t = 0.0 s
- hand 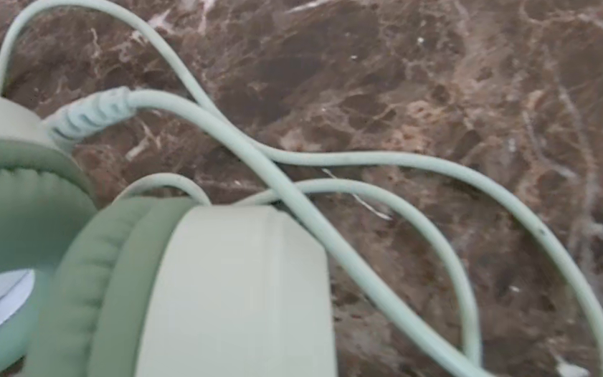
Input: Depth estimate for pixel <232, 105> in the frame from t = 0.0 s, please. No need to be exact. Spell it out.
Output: Nineteen centimetres.
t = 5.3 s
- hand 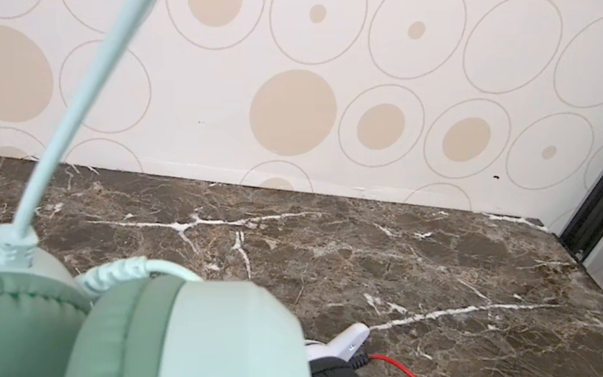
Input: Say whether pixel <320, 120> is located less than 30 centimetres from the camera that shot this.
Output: Nope.
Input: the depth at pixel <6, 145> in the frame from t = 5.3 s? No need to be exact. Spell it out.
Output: Fifty-four centimetres.
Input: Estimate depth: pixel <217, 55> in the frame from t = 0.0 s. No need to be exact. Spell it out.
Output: Twenty centimetres.
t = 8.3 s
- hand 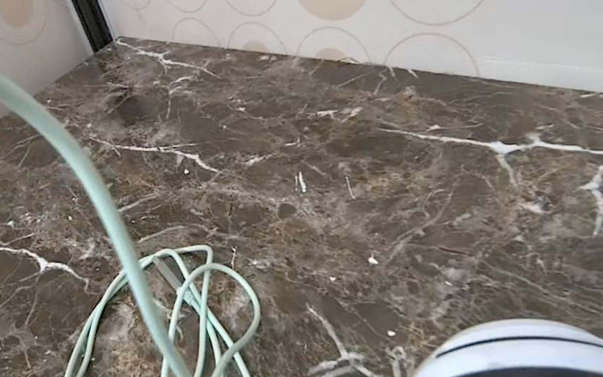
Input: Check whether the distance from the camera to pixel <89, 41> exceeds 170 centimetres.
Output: Nope.
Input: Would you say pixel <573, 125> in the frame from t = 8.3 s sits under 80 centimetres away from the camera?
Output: Yep.
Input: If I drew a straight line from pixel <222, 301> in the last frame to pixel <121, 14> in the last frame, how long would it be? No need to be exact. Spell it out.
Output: Fifty-seven centimetres.
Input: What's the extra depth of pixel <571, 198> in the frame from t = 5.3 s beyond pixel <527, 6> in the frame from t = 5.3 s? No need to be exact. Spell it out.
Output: Fifteen centimetres.
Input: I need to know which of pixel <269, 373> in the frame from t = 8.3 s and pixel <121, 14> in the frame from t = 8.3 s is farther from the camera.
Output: Pixel <121, 14> in the frame from t = 8.3 s.
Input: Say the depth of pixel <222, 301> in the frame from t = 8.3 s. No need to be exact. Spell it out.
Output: Thirty-four centimetres.
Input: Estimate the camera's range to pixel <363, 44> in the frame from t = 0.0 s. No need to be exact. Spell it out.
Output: Nineteen centimetres.
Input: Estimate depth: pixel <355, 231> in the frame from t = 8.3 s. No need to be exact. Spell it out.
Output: Thirty-eight centimetres.
